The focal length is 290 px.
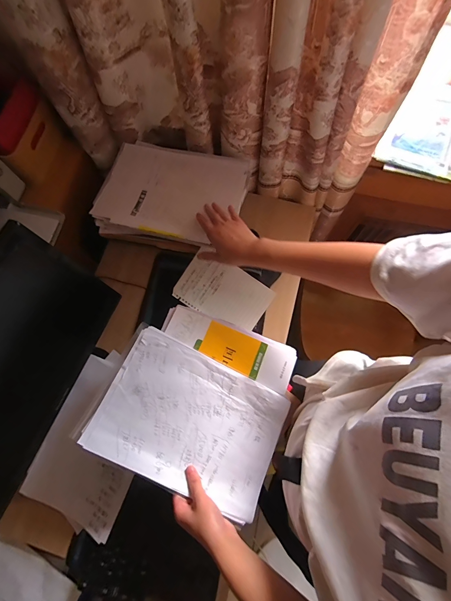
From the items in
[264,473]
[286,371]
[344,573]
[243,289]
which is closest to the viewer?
[344,573]

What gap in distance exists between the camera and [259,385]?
0.536 meters

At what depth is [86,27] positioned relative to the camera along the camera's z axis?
1.628 ft

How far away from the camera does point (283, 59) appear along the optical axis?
477 mm

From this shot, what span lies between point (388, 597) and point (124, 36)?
83.6 centimetres

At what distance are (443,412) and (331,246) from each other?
11.33 inches

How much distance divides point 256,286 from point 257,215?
250 millimetres

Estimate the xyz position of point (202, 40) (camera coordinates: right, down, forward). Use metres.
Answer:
(-0.043, -0.477, 0.540)

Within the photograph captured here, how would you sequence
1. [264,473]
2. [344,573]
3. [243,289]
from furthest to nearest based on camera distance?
[243,289], [264,473], [344,573]

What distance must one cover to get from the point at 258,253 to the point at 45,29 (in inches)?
19.90

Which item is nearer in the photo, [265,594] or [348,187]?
[265,594]

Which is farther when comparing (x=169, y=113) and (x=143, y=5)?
(x=169, y=113)

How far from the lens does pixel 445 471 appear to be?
0.674 feet

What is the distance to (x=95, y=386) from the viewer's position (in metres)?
0.635

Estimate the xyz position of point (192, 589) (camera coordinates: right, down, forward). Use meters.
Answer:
(-0.066, 0.574, 0.584)

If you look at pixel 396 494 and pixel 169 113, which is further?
pixel 169 113

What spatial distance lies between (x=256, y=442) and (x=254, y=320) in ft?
0.884

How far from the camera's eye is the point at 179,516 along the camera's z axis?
0.441 metres

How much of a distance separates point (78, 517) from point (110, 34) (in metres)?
0.896

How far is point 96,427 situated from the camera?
48.6 cm

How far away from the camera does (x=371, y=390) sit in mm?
376

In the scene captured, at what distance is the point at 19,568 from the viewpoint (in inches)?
22.85

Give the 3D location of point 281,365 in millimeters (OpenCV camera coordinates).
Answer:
(109, 127, 573)
